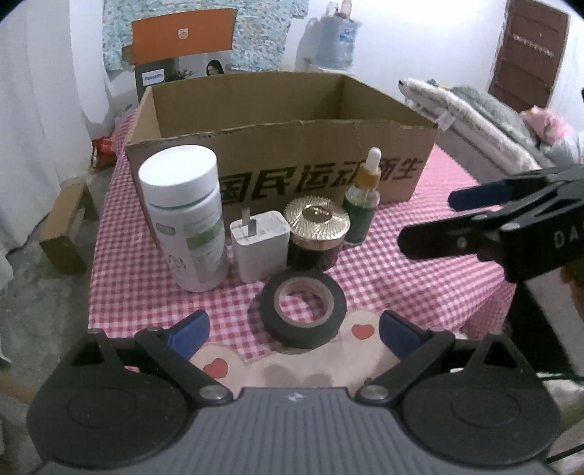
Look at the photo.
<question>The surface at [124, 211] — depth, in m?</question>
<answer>0.285 m.</answer>
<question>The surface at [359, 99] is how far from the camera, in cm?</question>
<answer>The depth is 37.3 cm.</answer>
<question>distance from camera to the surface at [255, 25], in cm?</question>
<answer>Close to 130.3 cm.</answer>
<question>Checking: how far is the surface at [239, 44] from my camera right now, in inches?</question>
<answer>Approximately 54.5 in.</answer>
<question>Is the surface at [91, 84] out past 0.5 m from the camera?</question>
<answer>yes</answer>
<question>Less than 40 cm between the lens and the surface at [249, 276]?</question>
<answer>yes</answer>
